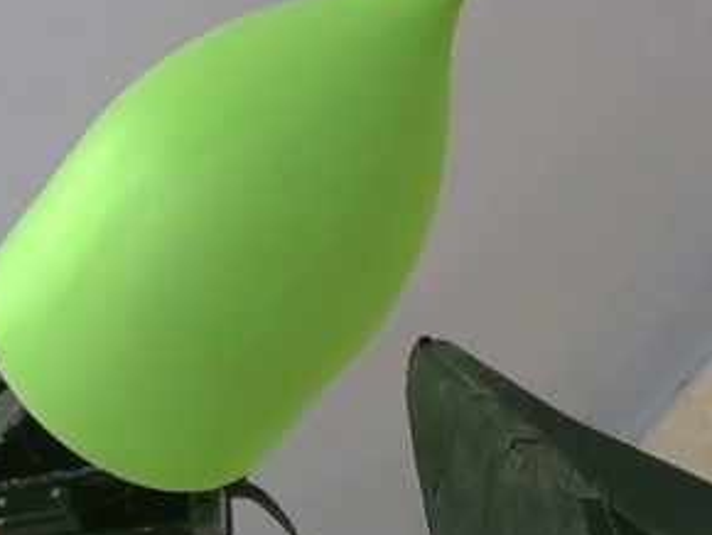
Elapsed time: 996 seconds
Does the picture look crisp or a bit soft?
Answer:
A bit soft
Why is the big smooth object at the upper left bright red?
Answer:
It's bright green, not red.
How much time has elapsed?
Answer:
996 seconds
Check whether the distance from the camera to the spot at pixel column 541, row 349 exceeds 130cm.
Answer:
no
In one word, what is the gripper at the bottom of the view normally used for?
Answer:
Grasping
